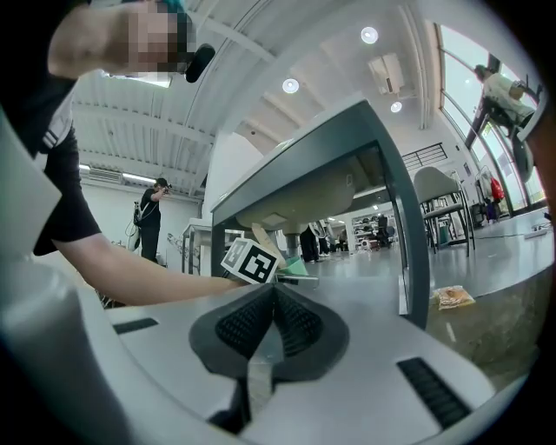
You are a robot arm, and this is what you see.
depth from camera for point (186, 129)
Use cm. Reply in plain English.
191 centimeters, roughly.
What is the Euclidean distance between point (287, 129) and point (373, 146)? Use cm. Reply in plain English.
Around 716 centimeters, point to point.
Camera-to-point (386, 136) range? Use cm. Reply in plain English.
Somewhere near 11 centimeters.
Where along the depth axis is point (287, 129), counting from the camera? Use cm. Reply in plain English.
Roughly 571 centimeters.
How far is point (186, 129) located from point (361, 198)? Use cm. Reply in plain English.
Around 305 centimeters.
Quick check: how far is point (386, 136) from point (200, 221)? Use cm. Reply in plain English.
Roughly 101 centimeters in a straight line.
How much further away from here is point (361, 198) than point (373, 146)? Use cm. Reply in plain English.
It's 32 centimeters deeper.
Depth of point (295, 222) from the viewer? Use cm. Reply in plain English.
Approximately 46 centimeters.
